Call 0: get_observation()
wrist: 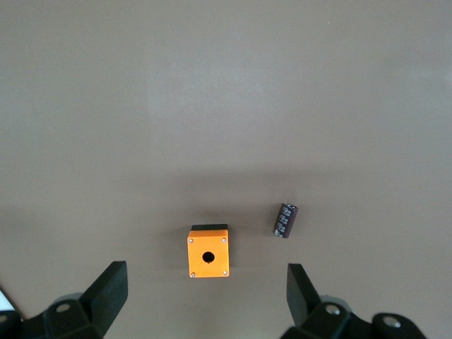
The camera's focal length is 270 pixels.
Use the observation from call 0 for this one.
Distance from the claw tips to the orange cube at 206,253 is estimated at 14 in.
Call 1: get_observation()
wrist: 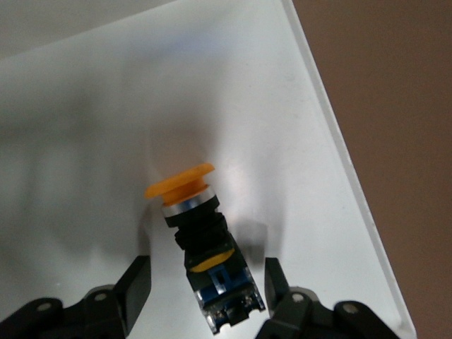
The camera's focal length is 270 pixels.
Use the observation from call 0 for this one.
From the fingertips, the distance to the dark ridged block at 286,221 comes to 15 in.
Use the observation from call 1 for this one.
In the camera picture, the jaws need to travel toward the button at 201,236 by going up.
